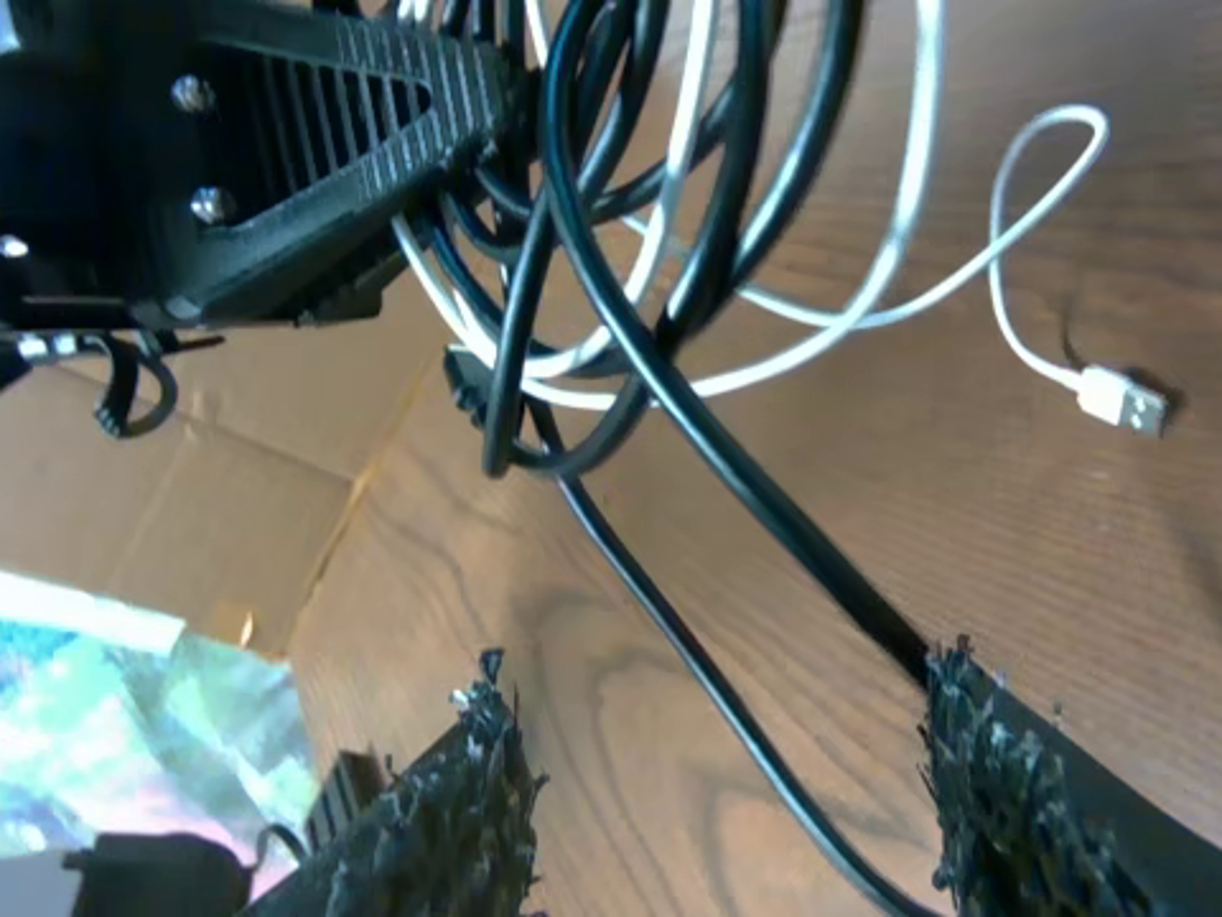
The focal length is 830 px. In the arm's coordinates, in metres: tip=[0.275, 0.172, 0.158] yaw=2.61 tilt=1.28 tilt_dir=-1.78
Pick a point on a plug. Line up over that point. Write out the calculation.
Plug: pixel (1121, 403)
Going straight down, the gripper lands: below the image
Error right in the image ≈ 0.026 m
Error up in the image ≈ 0.145 m
Image right, in the arm's axes = (cos(yaw), sin(yaw)) = (cos(2.61), sin(2.61)) = (-0.862, 0.507)
Image up, in the arm's axes = (-sin(yaw), cos(yaw)) = (-0.507, -0.862)
Move = error right × image right + error up × image up = 0.026 × (-0.862, 0.507) + 0.145 × (-0.507, -0.862) = (-0.096, -0.112) m
New position = tip + move = (0.275, 0.172) + (-0.096, -0.112) = (0.179, 0.060) m
Distance to move = √((-0.096)² + (-0.112)²) = 0.148 m
Lined up before moving (within 0.02 m)? 0.148 ≥ 0.02, so no
